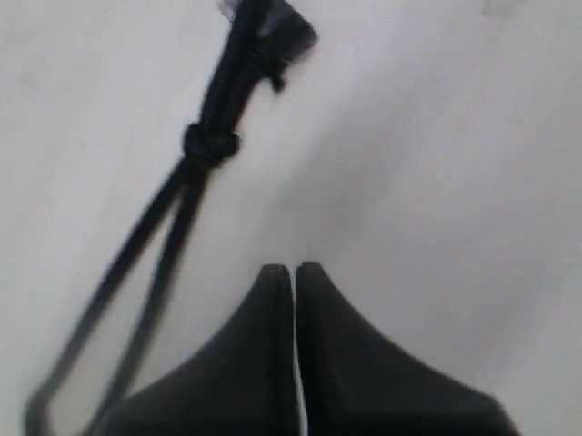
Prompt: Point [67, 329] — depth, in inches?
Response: 7.9in

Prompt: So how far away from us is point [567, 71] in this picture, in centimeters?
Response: 16.7cm

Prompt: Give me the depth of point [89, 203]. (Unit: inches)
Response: 7.4in

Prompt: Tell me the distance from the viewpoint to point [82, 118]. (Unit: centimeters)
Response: 18.1cm

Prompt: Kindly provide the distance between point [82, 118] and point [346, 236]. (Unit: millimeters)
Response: 117mm

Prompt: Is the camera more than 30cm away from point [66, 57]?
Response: nope

